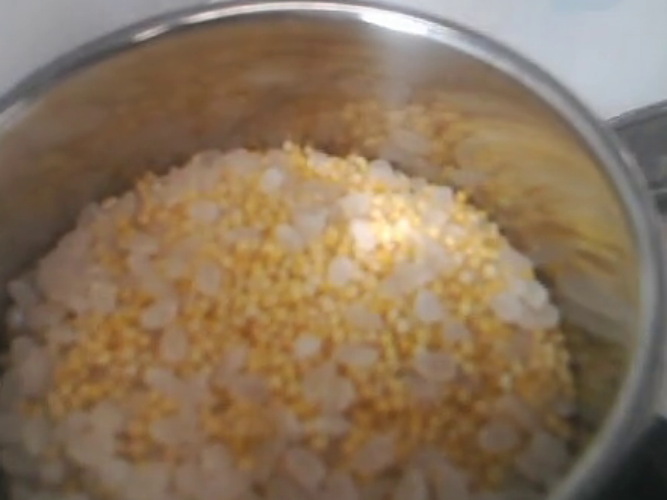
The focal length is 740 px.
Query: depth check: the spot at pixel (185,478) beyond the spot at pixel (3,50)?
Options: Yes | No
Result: No
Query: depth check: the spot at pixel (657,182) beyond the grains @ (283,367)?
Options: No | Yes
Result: Yes
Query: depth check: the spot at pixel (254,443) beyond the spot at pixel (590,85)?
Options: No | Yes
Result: No
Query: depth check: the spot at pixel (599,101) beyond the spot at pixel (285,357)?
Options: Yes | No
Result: Yes
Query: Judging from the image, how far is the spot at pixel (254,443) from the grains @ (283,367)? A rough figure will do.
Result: 0.01m
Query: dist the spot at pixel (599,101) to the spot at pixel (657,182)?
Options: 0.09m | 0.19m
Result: 0.09m
